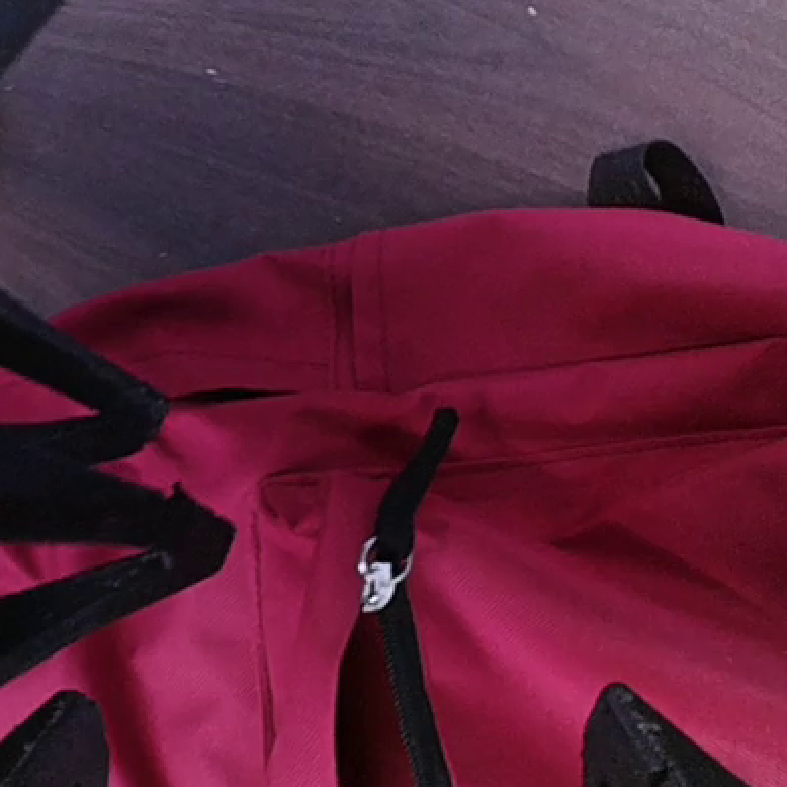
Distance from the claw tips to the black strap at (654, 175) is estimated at 18 centimetres.
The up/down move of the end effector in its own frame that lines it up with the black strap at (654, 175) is 6 centimetres up.
